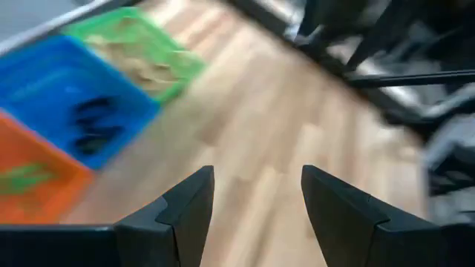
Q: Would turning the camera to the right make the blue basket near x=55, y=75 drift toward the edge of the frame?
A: Yes
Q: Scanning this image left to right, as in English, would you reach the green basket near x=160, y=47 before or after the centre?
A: Before
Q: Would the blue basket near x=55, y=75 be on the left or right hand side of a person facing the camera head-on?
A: Right
